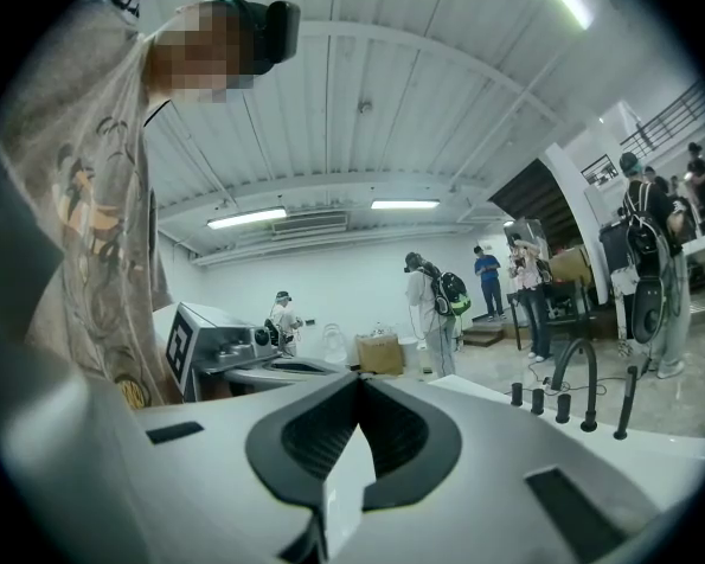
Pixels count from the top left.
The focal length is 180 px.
Tell me the distance from the camera to the point at (237, 264). (in cm) Roughly is fine. Spell it out. -> three hundred thirty-six centimetres
Which of the two, the point at (207, 230) or the point at (476, 217), is further from the camera? -> the point at (476, 217)
Along the viewing direction, how far away is the point at (331, 300)? (in cm) Roughly is fine. Spell it out. -> three hundred forty-three centimetres
